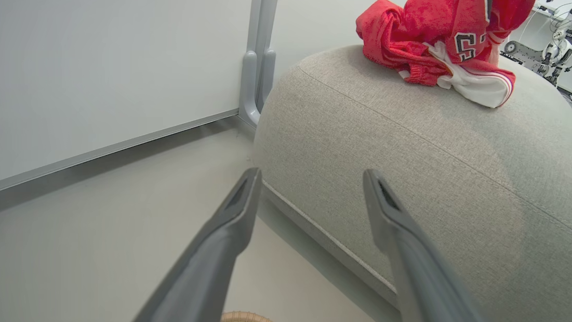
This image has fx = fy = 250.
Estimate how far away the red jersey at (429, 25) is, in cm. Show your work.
Real span ≈ 17.6 cm
Edge pixels: (365, 9), (501, 43)
Apparent span = sqrt((501 - 365)^2 + (43 - 9)^2) = 140 px
Depth = focal length * real span / apparent span = 250 * 17.6 / 140 = 31.4 cm
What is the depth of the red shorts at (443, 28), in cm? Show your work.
Real span ≈ 17.2 cm
Edge pixels: (367, 9), (501, 43)
Apparent span = sqrt((501 - 367)^2 + (43 - 9)^2) = 138 px
Depth = focal length * real span / apparent span = 250 * 17.2 / 138 = 31.2 cm
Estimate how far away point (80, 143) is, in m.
0.451
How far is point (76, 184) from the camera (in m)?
0.495
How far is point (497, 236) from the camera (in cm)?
27.3
